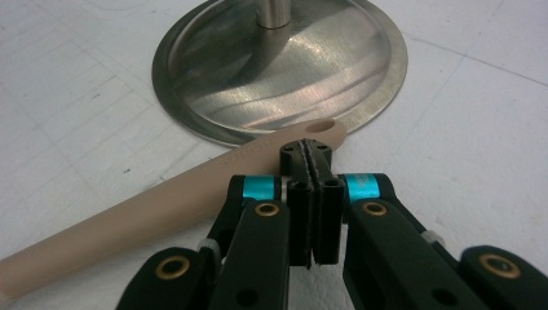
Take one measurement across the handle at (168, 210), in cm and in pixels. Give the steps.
Physical span ≈ 1.5 cm
Endpoints: (157, 186), (178, 229)
Span in pixels = sqrt((178 - 157)^2 + (229 - 186)^2) = 48 px
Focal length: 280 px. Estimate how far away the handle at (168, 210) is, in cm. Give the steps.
Depth = focal length * physical span / span in pixels = 280 * 1.5 / 48 = 8.8 cm
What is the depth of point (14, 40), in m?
0.193
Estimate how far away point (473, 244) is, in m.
0.101
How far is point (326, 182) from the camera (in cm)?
7.2
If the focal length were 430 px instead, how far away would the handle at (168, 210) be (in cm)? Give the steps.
Depth = focal length * physical span / span in pixels = 430 * 1.5 / 48 = 13.4 cm
